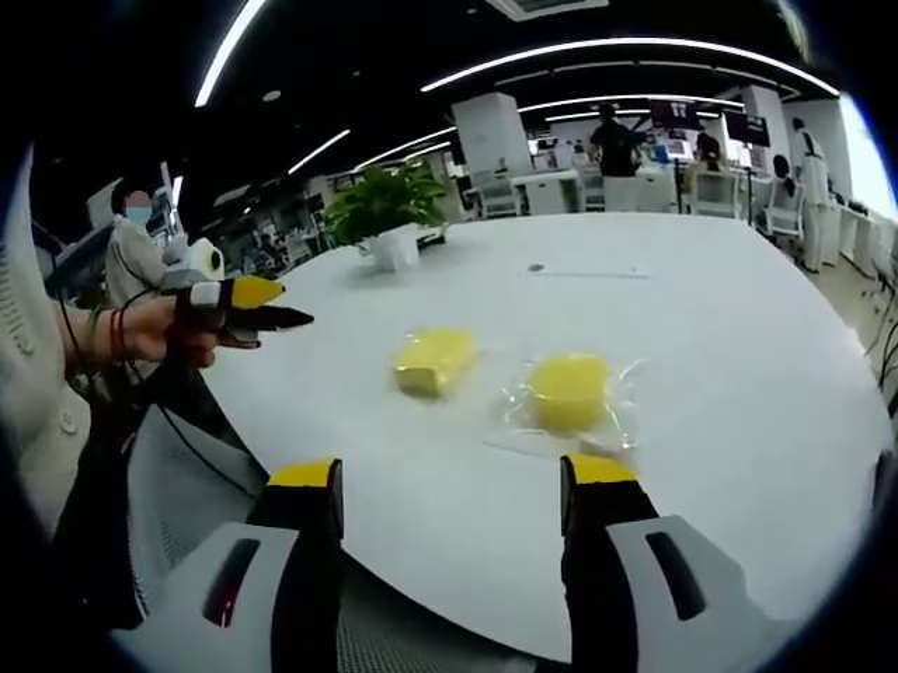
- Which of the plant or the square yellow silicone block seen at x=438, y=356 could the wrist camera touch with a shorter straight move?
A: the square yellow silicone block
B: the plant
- A
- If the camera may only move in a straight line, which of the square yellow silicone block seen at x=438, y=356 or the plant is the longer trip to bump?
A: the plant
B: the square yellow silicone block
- A
